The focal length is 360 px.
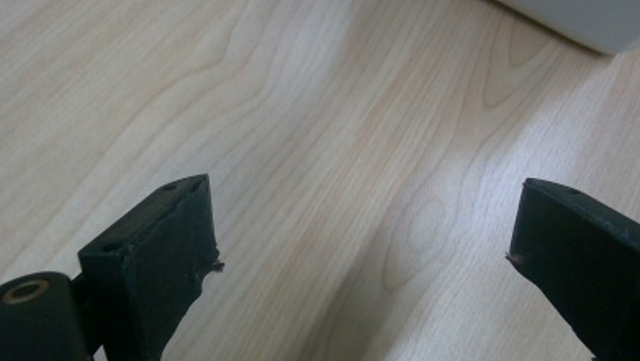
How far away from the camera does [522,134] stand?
0.16 meters

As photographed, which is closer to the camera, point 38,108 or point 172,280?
point 172,280

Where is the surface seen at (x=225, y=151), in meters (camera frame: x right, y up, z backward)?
(-0.041, 0.013, -0.156)

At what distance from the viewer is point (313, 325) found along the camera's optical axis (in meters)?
0.14

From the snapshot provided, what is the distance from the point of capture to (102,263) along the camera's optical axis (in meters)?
0.06

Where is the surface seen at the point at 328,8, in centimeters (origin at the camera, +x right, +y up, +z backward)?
(0.4, 8.7, -18.0)

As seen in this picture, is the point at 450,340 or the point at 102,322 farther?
the point at 450,340

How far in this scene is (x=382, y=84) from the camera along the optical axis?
6.61 inches

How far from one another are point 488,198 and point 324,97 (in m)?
0.09

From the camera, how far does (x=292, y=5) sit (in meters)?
0.18

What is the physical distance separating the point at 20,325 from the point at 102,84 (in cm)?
13.9

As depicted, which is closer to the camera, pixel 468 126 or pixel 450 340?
pixel 450 340

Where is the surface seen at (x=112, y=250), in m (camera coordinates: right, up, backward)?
(-0.038, -0.013, -0.065)

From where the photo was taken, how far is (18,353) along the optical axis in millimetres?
52

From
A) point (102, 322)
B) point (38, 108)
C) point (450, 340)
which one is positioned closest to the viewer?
point (102, 322)

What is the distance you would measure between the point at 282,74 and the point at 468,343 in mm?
141

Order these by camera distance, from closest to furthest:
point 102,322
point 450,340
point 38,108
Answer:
point 102,322
point 450,340
point 38,108

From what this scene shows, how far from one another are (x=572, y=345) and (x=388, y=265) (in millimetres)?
78

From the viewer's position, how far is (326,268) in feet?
0.47

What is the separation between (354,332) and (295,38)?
0.447 ft

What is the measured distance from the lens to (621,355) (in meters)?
0.07

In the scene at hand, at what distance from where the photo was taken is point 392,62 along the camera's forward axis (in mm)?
172

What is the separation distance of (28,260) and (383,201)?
144 millimetres
